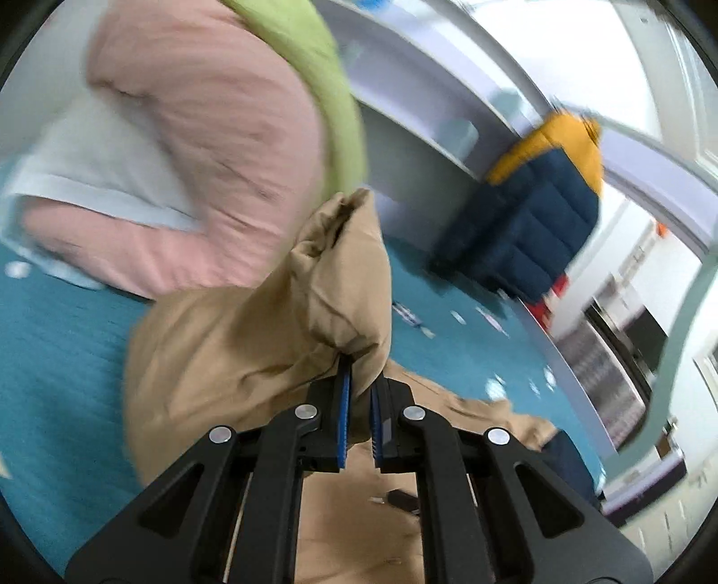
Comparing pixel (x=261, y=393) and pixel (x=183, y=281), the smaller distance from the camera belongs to pixel (x=261, y=393).
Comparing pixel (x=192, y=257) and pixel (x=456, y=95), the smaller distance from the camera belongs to pixel (x=192, y=257).
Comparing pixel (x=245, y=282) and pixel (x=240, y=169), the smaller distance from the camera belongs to pixel (x=240, y=169).
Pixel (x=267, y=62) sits 0.25 m from the camera.
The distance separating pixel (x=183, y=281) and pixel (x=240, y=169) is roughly 0.16 m.
